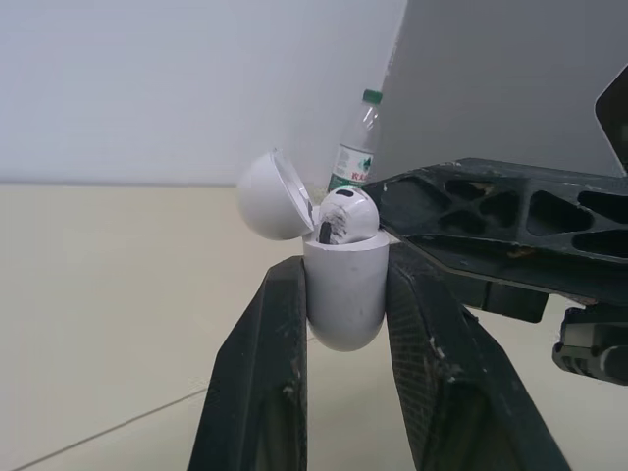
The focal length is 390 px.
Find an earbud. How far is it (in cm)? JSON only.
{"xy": [347, 213], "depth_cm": 8.3}
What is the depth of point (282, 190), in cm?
8.2
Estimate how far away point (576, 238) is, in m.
0.08
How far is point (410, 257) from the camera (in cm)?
8.6
